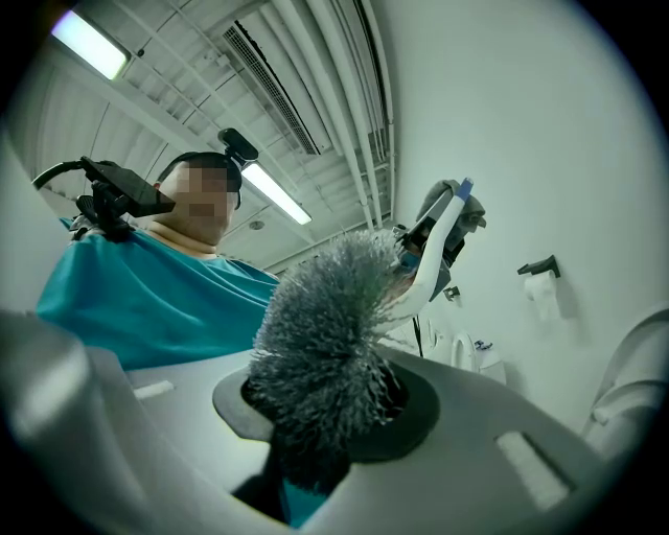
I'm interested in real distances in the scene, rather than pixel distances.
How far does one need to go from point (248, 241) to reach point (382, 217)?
2.506m

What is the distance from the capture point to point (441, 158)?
0.806m

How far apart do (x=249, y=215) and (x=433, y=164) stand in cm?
219.0

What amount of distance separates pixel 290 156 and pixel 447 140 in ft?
4.975

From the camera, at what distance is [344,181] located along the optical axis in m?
2.125

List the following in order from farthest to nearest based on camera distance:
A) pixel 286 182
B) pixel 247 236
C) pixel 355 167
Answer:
1. pixel 247 236
2. pixel 286 182
3. pixel 355 167

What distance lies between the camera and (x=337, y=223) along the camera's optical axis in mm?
3036

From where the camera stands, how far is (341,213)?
2796 millimetres

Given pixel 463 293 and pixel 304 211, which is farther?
pixel 304 211

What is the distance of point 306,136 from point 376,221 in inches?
75.60

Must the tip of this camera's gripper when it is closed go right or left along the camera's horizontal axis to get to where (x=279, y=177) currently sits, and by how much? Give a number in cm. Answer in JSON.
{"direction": "left", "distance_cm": 63.3}

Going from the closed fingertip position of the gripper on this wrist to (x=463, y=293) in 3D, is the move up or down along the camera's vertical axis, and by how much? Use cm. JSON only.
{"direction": "down", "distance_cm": 24.2}

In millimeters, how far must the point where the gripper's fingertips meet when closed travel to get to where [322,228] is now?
3032

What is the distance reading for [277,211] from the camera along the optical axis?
197.3 cm

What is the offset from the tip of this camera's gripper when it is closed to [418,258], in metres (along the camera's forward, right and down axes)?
(0.125, 0.145, -0.058)

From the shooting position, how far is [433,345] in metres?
1.640

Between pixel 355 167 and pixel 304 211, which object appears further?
pixel 304 211

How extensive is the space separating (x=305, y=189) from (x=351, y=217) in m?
1.222

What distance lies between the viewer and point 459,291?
1292 mm

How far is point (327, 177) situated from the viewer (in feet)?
6.489

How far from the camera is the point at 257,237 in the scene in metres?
2.535

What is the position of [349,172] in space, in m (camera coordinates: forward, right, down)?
(2.005, 0.244, -1.239)

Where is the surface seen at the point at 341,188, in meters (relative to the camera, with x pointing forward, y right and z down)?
(2.239, 0.139, -1.109)

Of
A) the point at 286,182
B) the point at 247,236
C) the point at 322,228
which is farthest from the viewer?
the point at 322,228

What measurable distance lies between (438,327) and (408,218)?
60.02 inches

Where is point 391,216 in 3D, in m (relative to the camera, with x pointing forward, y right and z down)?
(2.735, 1.096, -0.835)

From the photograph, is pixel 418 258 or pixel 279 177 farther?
pixel 279 177
